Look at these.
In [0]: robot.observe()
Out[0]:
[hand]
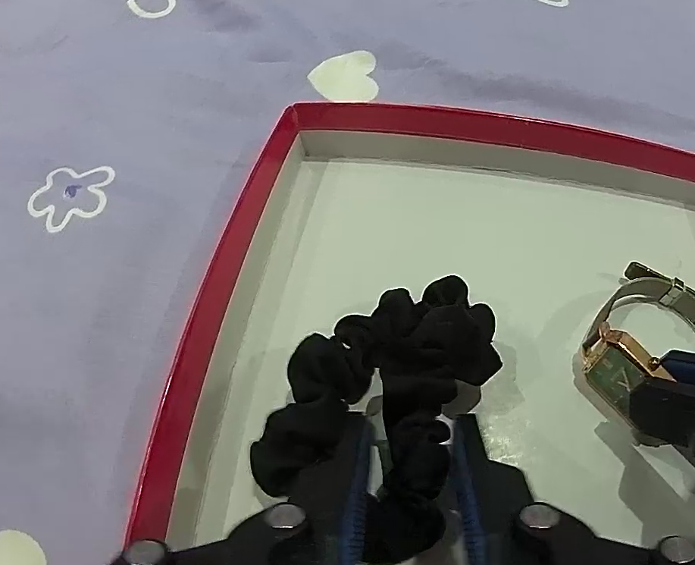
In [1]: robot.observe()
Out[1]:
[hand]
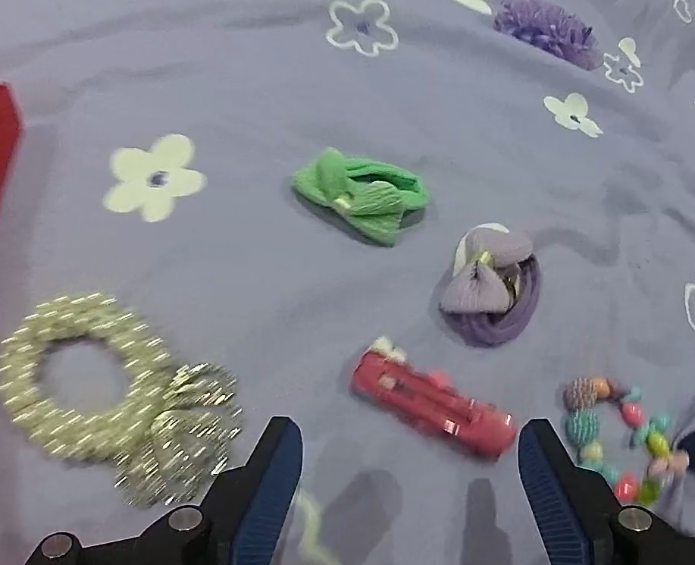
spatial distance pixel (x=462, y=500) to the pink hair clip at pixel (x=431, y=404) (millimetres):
36
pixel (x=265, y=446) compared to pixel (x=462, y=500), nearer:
pixel (x=265, y=446)
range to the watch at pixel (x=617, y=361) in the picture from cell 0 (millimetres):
123
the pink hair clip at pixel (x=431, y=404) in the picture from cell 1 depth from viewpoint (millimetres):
152
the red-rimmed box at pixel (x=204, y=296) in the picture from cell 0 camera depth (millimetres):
137
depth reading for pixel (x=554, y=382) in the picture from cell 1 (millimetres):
171
